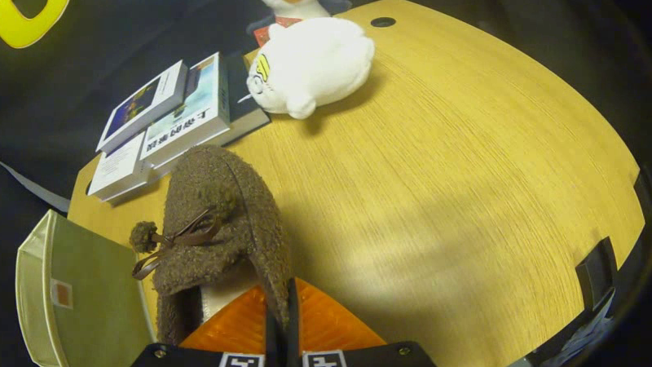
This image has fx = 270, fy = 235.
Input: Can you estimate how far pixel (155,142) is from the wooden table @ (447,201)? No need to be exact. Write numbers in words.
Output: Forty-three centimetres.
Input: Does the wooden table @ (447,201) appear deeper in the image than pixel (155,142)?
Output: No.
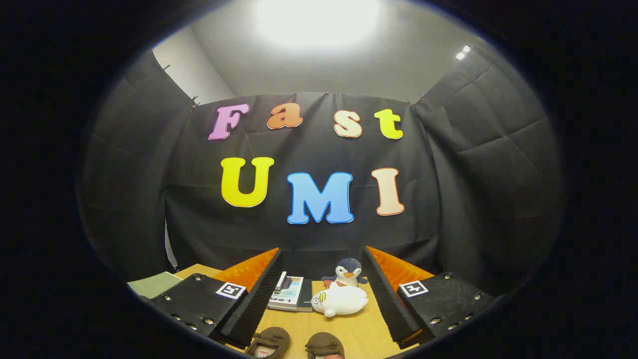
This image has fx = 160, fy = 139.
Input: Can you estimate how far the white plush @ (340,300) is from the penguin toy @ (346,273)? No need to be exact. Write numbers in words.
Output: Thirteen centimetres.
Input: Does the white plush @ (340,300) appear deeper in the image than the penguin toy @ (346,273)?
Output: No.
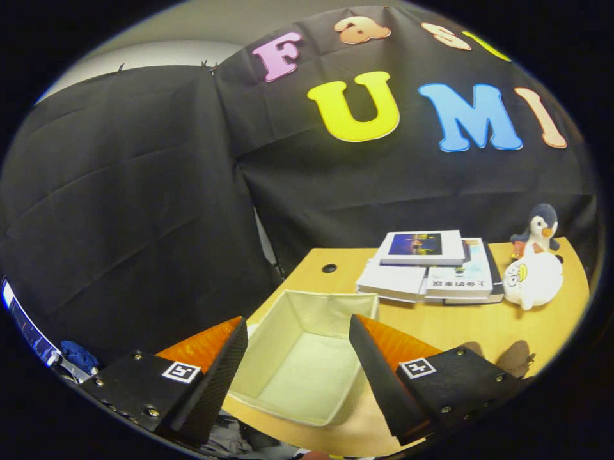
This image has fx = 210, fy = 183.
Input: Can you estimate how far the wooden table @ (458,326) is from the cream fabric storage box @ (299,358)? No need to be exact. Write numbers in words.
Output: Thirty-seven centimetres.
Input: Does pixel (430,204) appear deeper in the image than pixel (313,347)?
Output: Yes.
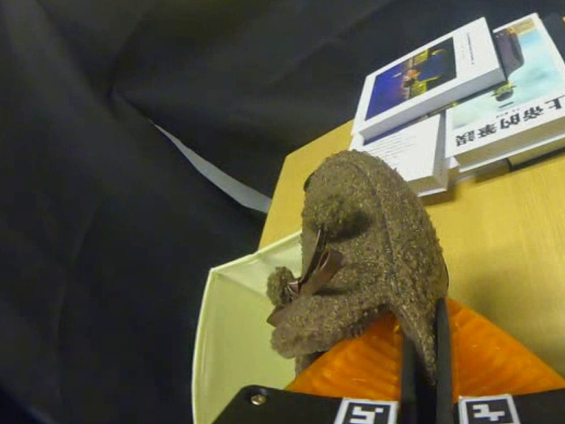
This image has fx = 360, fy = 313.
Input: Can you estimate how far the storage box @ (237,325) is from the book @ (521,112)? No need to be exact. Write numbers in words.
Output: Forty-three centimetres.
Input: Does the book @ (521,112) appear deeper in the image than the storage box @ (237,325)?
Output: No.
